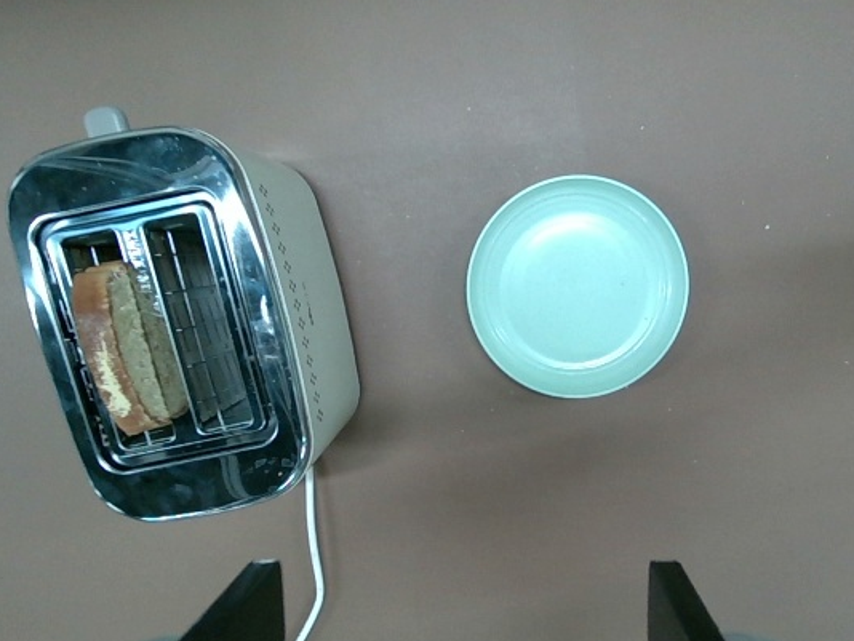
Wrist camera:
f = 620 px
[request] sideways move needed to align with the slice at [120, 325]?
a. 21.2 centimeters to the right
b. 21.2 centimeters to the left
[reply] b
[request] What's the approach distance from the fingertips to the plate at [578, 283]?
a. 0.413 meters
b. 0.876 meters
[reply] a
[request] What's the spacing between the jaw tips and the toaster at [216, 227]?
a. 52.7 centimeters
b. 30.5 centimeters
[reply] b
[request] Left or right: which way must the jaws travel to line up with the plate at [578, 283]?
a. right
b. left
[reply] a
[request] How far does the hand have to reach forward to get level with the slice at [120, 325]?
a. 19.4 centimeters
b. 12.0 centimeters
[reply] a
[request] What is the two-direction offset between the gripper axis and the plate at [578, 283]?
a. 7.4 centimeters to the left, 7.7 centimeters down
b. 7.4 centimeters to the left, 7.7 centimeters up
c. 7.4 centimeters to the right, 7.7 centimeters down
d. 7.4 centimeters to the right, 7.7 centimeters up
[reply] d
